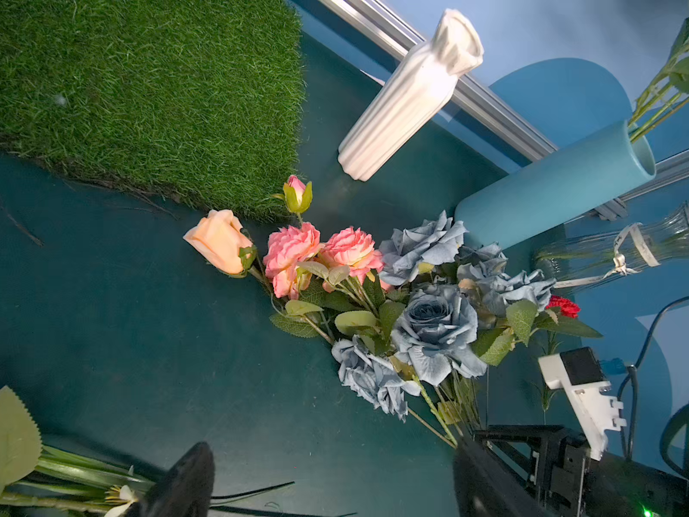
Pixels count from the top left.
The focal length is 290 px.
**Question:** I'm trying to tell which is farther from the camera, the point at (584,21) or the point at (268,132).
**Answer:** point at (584,21)

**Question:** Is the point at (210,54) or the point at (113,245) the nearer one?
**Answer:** point at (113,245)

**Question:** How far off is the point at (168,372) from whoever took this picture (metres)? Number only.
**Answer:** 0.23

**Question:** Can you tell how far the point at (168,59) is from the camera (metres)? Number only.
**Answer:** 0.29

